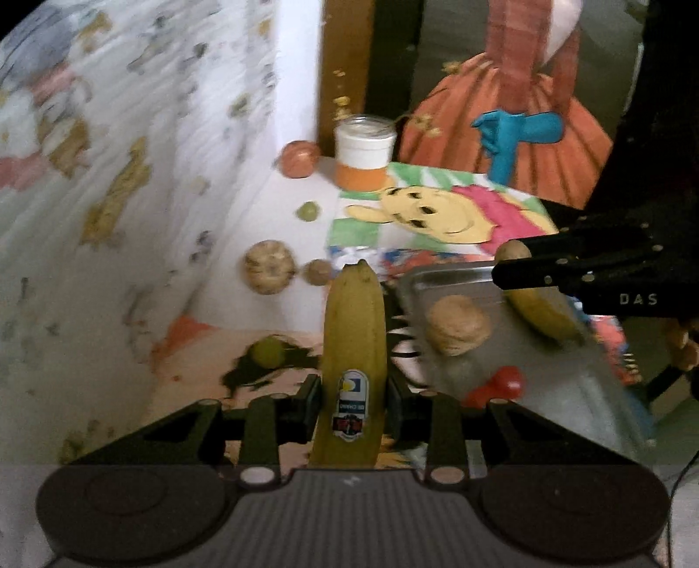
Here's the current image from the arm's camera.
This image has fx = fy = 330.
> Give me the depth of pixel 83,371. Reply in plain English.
Estimated at 120 mm.
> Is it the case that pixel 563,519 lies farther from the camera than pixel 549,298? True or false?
False
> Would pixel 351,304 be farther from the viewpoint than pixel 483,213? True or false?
False
